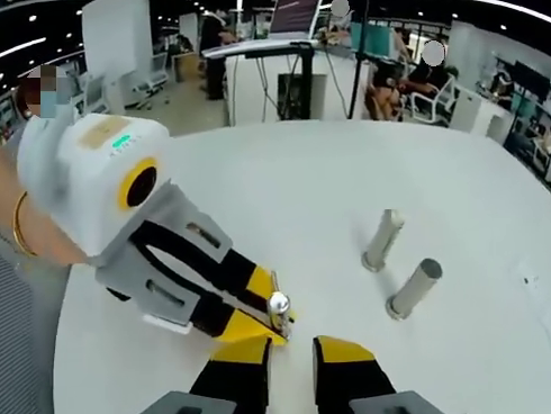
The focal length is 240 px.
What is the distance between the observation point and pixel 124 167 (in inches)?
3.34

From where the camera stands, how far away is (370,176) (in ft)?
1.114

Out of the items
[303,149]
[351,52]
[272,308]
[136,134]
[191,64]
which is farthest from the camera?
[191,64]

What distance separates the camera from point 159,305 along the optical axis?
116mm

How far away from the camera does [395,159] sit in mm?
387

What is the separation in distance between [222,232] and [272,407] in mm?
133

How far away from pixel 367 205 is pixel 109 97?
10.227 feet

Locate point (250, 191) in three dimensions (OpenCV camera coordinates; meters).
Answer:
(-0.032, -0.020, 0.307)

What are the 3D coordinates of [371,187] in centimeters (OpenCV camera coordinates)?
(13.5, -3.0, 31.8)

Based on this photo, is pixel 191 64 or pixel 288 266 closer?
pixel 288 266

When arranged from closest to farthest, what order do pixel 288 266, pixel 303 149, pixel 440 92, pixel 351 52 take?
pixel 288 266 → pixel 303 149 → pixel 351 52 → pixel 440 92

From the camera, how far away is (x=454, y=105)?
2.481 meters

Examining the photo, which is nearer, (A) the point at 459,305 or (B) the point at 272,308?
(B) the point at 272,308

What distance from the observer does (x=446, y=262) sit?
216 mm

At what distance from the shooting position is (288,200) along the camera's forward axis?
0.963 feet

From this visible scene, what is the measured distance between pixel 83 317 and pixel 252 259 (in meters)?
0.195

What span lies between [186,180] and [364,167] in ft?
0.896

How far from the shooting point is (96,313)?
17.2 cm

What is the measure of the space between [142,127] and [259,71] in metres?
1.907

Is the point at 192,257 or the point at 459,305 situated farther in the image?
the point at 459,305

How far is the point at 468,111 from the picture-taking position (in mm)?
2235

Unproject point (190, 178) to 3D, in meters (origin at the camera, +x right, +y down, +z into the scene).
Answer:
(-0.124, -0.044, 0.334)

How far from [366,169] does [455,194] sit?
0.167 metres
